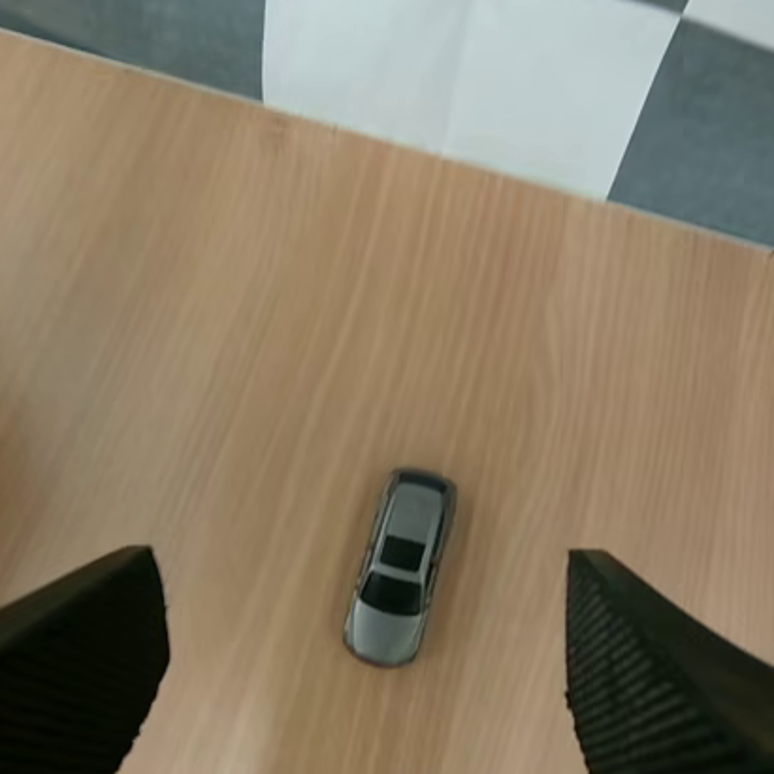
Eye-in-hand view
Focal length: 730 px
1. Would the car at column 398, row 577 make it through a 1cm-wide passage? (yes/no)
No
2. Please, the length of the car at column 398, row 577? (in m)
I make the car at column 398, row 577 about 0.07m.
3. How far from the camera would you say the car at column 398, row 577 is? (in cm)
Its depth is about 24cm.
